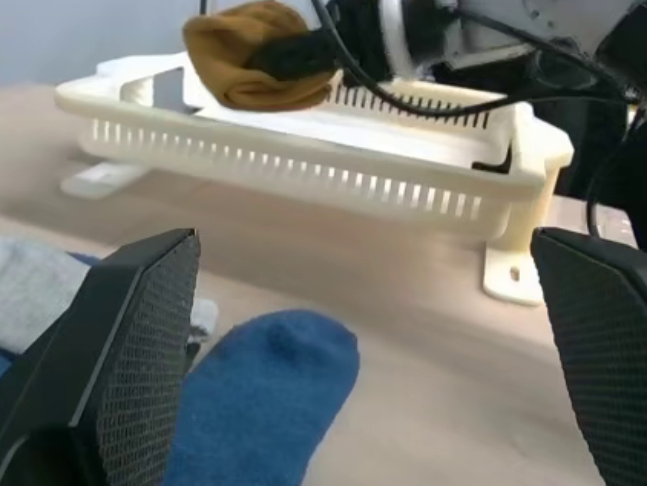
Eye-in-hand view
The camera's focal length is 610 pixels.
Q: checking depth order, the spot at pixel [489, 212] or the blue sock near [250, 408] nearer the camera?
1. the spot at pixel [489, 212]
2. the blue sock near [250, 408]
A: 2
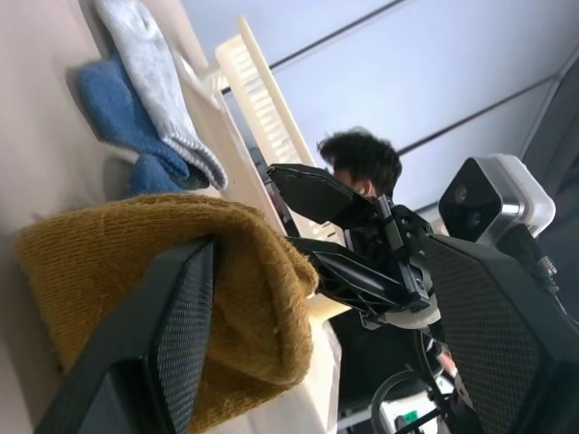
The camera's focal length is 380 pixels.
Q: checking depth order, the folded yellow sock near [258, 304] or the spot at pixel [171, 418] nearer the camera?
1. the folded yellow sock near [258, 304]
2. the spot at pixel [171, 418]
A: 2
